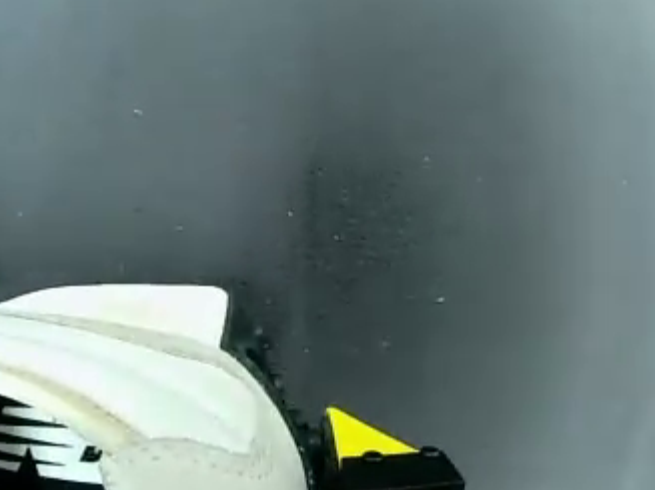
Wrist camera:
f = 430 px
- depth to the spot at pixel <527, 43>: 0.19 m
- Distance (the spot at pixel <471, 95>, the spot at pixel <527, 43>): 0.05 m
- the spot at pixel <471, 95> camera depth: 0.19 m
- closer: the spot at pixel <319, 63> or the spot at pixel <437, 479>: the spot at pixel <437, 479>
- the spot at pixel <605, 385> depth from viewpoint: 0.19 m
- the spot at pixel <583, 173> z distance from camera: 0.19 m
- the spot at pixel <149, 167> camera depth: 0.18 m
